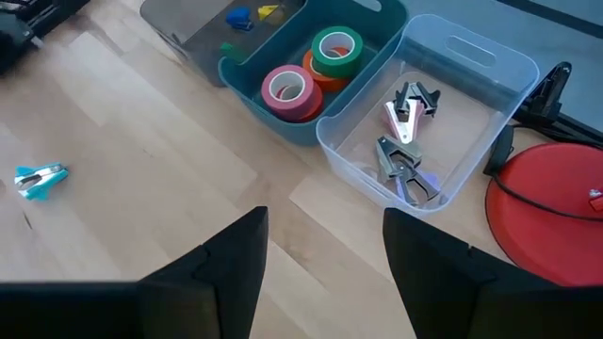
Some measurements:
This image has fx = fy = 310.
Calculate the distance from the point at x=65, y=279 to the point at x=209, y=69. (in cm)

30.6 centimeters

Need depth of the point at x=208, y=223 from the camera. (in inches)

14.1 inches

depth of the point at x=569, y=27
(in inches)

51.8 inches

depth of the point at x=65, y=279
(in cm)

35.6 centimeters

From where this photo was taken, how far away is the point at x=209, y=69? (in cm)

39.6 centimeters

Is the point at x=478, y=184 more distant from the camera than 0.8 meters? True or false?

False

